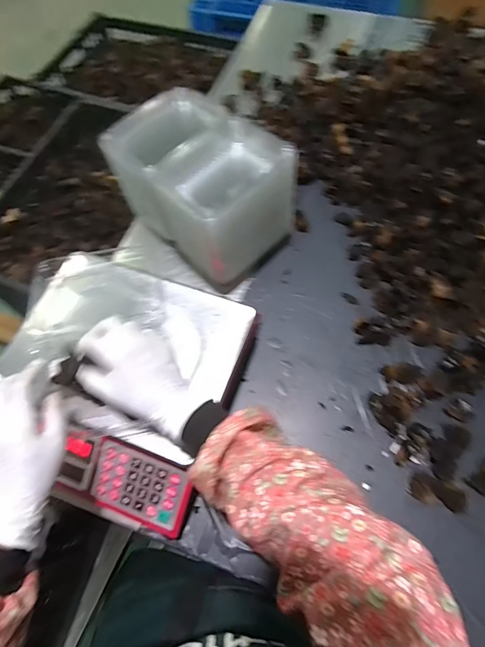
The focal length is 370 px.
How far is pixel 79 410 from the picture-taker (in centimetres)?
44.2

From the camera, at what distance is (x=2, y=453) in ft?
1.151

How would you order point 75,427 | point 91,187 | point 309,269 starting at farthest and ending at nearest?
point 91,187 → point 309,269 → point 75,427

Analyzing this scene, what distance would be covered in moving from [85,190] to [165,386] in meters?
0.660

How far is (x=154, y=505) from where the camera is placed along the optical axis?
458 millimetres

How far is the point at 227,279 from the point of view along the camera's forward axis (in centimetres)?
60.4

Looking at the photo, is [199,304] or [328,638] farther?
[199,304]

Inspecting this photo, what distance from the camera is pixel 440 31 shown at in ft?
2.620

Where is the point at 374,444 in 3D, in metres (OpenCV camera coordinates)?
(0.186, 0.171, 0.519)

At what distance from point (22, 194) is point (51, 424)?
2.276 feet

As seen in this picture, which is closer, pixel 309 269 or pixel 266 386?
pixel 266 386

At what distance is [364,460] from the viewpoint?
0.514 metres

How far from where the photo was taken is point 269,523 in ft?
0.966

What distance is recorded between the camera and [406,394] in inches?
21.38

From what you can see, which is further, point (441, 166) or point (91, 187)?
point (91, 187)

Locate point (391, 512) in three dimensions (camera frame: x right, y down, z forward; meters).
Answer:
(0.196, 0.250, 0.486)

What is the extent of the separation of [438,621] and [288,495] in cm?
12.2

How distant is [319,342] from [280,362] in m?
0.073

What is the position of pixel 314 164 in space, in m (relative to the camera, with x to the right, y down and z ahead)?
(0.142, -0.310, 0.720)

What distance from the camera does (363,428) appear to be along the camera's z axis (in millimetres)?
527

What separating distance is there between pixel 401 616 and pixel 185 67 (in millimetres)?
1226

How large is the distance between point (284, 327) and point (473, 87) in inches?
19.11

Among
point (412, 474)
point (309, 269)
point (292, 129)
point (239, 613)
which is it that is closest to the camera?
point (239, 613)
